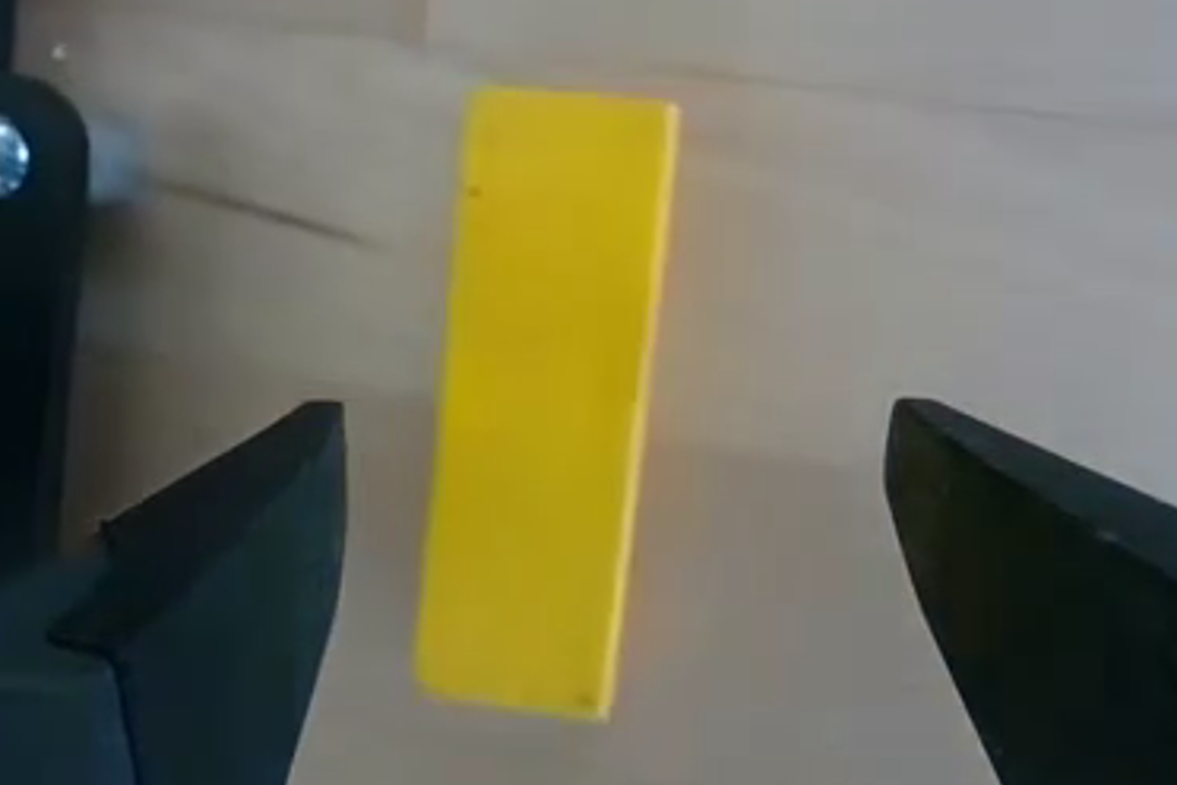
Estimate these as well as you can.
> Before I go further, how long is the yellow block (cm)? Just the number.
8.1
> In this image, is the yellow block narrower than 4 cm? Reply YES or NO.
YES
